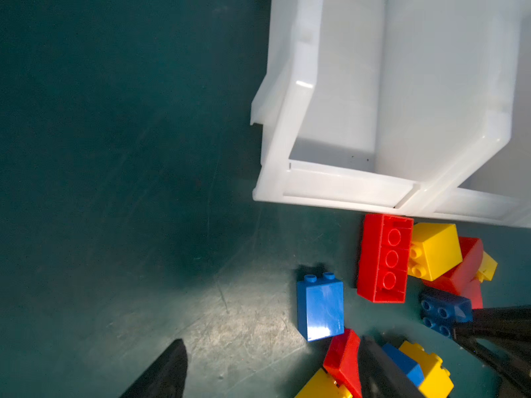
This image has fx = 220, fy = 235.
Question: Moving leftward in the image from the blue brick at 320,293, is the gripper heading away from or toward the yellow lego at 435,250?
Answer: away from

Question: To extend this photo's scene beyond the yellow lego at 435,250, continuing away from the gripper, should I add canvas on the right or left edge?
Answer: right

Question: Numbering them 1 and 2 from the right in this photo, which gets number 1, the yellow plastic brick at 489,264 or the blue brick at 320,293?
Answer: the yellow plastic brick

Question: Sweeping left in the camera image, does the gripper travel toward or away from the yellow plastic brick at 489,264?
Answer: away from

